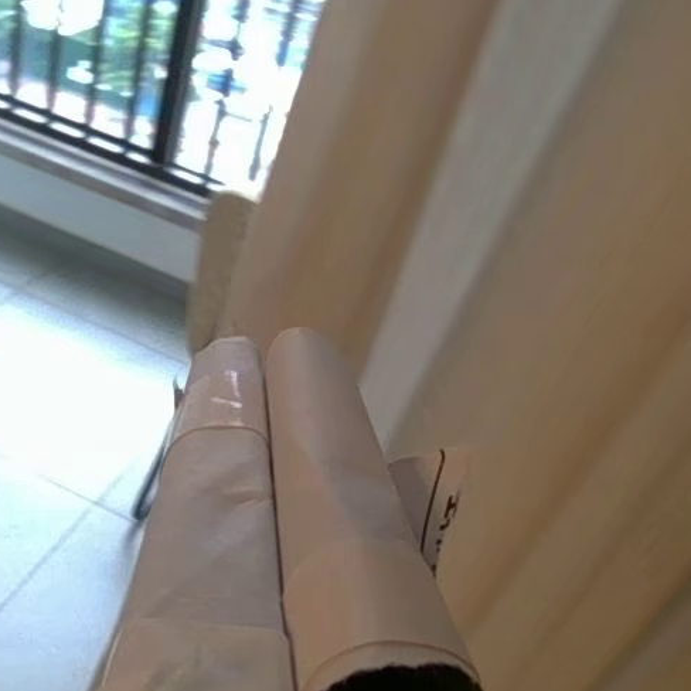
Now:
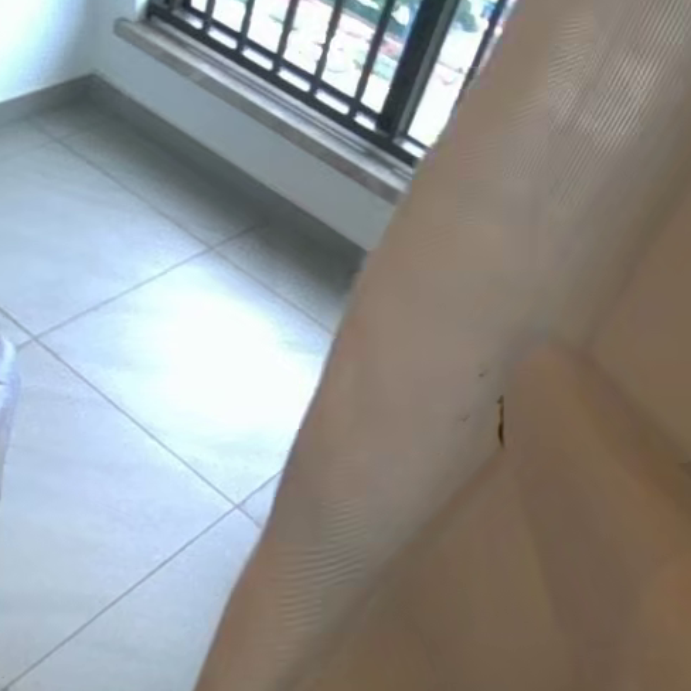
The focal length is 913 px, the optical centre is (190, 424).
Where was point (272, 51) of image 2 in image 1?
[42, 108]
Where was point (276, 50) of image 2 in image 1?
[46, 106]
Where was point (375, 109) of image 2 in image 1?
[145, 145]
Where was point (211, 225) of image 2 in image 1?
[15, 269]
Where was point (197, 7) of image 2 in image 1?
out of view
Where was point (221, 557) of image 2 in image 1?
[92, 548]
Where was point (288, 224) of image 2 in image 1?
[85, 259]
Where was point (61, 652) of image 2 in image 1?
out of view
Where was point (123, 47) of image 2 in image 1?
out of view
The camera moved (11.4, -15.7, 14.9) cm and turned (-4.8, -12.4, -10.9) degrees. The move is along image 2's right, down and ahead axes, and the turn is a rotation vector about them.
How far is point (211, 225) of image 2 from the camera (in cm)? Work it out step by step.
In image 1: (15, 269)
Lens distortion: small
Corrected for the turn = (15, 269) rotated by (4.8, 12.4, 10.9) degrees = (252, 180)
Parallax in y = 180 - 225 = -45 px
Pixels from centre = 180 - 424 = -244 px
Depth = (focal length * move down - pixels from centre * move ahead) / parallax = (913 * (-15.7) - (-244) * 14.9) / (-45) = (-14334.1 - (-3635.6)) / (-45) = -10698.5 / (-45) = 237.7 cm
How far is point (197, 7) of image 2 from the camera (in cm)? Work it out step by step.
In image 1: out of view, so can't triangulate
Depth ≈ 245.8 cm
